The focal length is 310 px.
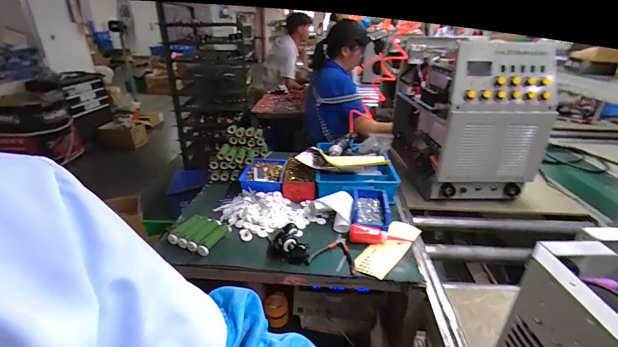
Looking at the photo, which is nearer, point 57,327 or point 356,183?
point 57,327

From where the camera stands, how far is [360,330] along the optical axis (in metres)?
1.045

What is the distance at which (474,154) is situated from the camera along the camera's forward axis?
1.009m

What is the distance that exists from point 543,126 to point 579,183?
0.671m

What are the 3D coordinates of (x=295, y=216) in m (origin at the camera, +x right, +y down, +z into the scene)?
(-0.042, 0.136, 0.960)

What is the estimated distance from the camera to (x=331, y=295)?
1.047 meters

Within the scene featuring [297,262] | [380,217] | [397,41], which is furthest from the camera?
[397,41]

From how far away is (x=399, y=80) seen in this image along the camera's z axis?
1.528m

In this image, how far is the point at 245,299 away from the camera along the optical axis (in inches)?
11.72

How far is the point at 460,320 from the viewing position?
0.660m

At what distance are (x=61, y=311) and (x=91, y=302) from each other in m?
0.015

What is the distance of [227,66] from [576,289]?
2.644 metres

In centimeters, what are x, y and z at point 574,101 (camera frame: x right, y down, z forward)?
(183.6, -49.8, 212.4)

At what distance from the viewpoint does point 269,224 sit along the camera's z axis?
897mm

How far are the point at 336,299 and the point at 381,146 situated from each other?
0.634 meters

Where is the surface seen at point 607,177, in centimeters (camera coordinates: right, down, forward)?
(127.8, 1.7, 131.1)

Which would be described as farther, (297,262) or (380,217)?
(380,217)

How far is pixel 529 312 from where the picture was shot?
391mm

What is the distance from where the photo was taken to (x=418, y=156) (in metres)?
1.351

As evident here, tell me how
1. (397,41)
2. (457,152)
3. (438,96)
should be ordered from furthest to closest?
(397,41), (438,96), (457,152)

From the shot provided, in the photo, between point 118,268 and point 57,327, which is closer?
point 57,327

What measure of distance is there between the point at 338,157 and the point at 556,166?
1.074 m

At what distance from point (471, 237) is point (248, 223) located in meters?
0.746
